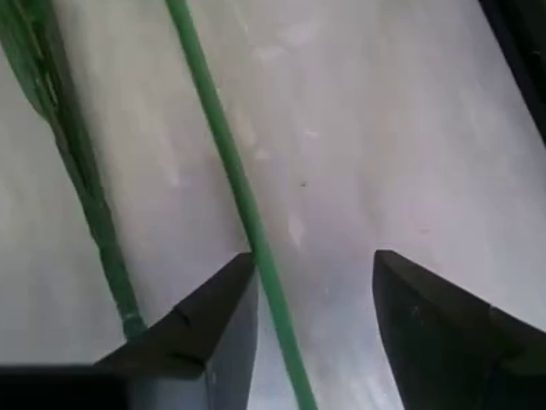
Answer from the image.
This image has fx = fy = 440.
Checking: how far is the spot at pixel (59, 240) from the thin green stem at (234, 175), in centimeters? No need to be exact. roughly 5 cm
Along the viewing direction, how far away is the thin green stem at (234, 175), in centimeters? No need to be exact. 12 cm.
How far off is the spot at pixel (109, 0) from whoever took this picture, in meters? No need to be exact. Looks like 0.12 m.
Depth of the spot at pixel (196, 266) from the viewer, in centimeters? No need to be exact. Around 12 cm.
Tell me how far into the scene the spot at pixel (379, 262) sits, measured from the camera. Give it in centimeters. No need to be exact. Approximately 10 cm.
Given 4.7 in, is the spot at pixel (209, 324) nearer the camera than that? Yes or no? Yes
